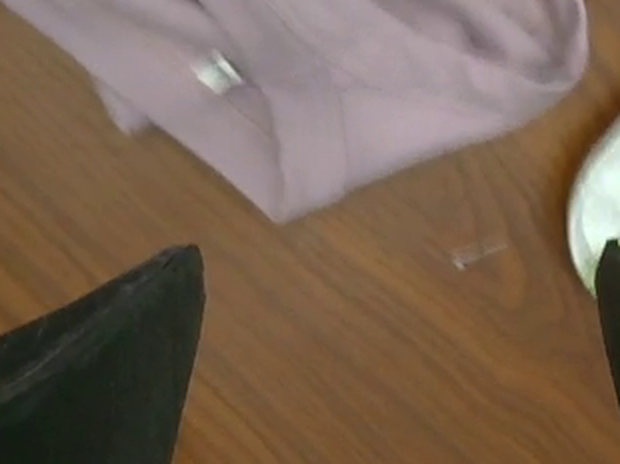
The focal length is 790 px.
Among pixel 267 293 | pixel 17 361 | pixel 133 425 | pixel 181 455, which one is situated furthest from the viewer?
pixel 181 455

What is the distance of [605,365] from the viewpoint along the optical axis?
0.345m

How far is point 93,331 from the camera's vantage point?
104mm

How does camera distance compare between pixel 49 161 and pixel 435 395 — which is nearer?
pixel 49 161

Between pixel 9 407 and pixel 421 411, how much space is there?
28.3 cm

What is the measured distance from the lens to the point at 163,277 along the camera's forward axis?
0.422 feet

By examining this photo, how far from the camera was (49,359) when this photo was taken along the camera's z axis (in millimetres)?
95

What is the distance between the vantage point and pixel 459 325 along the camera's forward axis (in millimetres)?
334

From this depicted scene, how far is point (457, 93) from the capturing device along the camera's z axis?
0.914ft

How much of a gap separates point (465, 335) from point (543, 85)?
11.4 centimetres

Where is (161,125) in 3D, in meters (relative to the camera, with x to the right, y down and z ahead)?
(-0.052, -0.038, 0.284)

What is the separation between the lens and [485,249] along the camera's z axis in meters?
0.323

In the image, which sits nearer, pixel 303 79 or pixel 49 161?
pixel 303 79

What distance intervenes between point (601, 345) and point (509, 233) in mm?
71

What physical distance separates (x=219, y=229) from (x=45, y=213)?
6.5cm

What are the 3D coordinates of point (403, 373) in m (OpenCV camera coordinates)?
(0.040, 0.060, 0.340)

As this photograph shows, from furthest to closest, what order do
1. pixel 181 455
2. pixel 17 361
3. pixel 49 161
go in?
pixel 181 455, pixel 49 161, pixel 17 361

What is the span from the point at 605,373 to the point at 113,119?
235mm

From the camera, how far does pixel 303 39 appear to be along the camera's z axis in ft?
0.843

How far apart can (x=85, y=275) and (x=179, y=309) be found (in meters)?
0.192

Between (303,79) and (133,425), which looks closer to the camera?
(133,425)

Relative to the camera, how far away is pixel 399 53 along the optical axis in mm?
267

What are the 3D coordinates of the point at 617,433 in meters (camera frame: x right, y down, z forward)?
(0.142, 0.093, 0.357)
